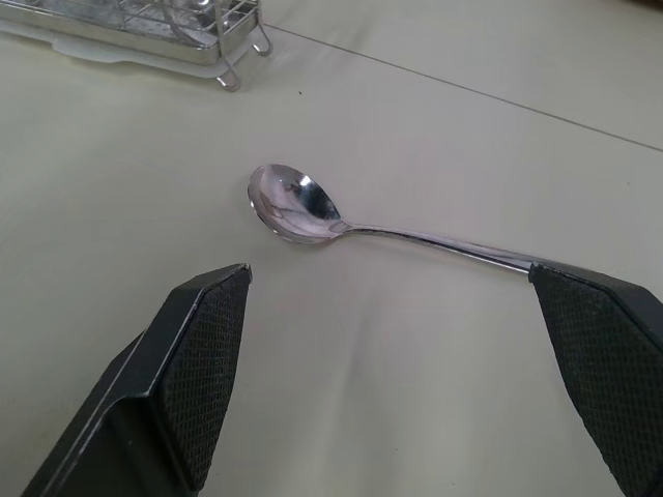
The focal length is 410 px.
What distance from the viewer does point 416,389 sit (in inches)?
6.05

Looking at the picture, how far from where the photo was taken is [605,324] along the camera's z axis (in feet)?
0.240

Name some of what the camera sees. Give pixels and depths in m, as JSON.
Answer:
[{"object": "metal spoon", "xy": [312, 211], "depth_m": 0.194}]

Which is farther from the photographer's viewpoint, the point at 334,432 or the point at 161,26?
the point at 161,26

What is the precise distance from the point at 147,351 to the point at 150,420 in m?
0.010

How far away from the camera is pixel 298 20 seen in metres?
0.320

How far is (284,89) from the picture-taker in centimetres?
26.3

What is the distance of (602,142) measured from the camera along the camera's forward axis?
0.278 m

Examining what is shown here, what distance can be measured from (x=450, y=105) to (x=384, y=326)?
183mm

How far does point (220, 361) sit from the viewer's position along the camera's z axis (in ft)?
0.259

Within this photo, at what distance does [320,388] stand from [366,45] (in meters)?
0.267

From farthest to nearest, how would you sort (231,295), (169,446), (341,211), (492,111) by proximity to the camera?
(492,111), (341,211), (231,295), (169,446)

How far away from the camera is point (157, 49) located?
235 mm

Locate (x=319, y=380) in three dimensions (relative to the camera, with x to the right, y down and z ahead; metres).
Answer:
(-0.002, 0.049, 0.152)

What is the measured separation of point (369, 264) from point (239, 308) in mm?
99

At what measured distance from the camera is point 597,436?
7.6 cm

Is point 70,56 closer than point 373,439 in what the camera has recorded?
No

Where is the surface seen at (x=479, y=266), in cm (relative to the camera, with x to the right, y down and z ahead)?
(7.1, 0.8, 18.9)
